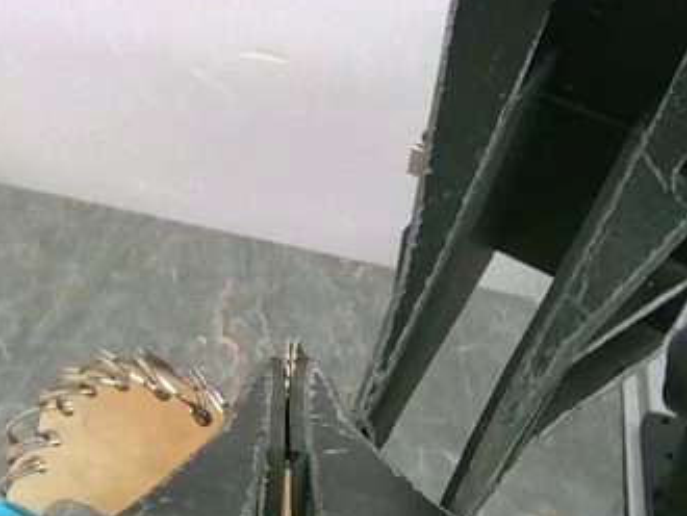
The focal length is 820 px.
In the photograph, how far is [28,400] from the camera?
548 mm

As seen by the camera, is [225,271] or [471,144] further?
[225,271]

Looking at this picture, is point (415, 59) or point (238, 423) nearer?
point (238, 423)

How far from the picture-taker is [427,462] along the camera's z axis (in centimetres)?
53.9

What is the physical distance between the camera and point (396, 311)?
163 mm

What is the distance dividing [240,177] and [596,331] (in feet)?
2.29

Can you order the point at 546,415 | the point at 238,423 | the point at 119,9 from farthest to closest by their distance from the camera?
1. the point at 119,9
2. the point at 546,415
3. the point at 238,423

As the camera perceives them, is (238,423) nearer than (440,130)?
Yes

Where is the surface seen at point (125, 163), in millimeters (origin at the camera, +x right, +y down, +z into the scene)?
(-231, -100, 858)

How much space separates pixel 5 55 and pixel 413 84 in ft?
1.41

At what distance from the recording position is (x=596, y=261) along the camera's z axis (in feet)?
0.49

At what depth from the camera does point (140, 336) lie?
633 mm

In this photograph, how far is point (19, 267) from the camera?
706mm

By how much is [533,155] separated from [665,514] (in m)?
0.38

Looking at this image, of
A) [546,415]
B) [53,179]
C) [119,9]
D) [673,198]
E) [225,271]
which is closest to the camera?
[673,198]

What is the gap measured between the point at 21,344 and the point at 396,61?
15.87 inches

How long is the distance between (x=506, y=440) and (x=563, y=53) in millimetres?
81

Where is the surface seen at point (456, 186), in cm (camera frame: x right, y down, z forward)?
(2.2, -1.4, 16.1)

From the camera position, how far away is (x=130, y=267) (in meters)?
0.73

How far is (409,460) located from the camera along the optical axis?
537mm

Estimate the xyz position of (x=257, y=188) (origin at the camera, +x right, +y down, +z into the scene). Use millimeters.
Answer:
(-88, -71, 831)

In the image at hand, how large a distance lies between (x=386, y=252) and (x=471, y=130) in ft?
2.19

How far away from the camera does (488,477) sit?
15.4 centimetres
